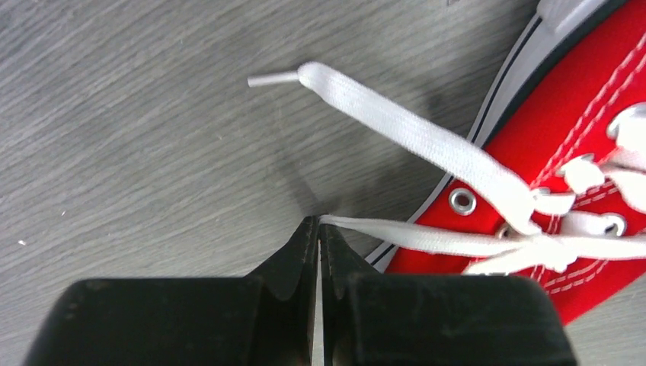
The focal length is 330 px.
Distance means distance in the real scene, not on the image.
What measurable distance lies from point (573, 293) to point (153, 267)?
0.612ft

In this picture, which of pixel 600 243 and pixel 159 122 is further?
pixel 159 122

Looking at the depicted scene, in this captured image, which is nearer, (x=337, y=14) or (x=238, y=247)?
(x=337, y=14)

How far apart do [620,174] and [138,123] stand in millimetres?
163

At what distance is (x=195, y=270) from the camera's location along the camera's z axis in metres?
0.174

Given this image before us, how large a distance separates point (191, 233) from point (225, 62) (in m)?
0.086

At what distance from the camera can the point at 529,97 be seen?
9.0 centimetres

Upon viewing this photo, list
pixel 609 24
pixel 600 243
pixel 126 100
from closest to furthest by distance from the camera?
pixel 609 24
pixel 600 243
pixel 126 100

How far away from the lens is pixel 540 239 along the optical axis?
100 mm

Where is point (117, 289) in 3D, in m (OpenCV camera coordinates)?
(-0.021, 0.011, 0.034)

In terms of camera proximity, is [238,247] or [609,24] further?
[238,247]

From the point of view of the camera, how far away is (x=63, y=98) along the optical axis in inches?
4.91

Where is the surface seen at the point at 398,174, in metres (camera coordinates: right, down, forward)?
(0.032, -0.004, 0.137)

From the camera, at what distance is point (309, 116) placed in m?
0.125

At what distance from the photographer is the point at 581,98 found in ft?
0.258

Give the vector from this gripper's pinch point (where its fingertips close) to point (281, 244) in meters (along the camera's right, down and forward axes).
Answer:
(-0.017, 0.011, 0.012)

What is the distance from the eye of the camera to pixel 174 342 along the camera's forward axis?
30 millimetres

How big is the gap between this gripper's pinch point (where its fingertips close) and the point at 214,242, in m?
0.053

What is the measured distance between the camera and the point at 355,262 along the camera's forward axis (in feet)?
0.298

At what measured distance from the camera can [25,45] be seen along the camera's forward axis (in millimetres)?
114

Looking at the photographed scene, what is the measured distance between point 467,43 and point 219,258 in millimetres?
145

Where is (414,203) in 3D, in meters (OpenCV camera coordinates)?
(0.040, 0.009, 0.145)

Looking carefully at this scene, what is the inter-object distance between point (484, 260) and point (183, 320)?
9.9 centimetres

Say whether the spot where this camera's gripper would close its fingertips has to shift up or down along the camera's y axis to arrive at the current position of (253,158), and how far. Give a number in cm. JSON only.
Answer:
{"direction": "up", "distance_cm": 2.9}

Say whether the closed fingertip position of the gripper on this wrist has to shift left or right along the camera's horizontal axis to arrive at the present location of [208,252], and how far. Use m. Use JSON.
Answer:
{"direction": "left", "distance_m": 0.055}

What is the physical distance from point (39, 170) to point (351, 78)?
0.141m

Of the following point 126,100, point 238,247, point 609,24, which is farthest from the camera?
point 238,247
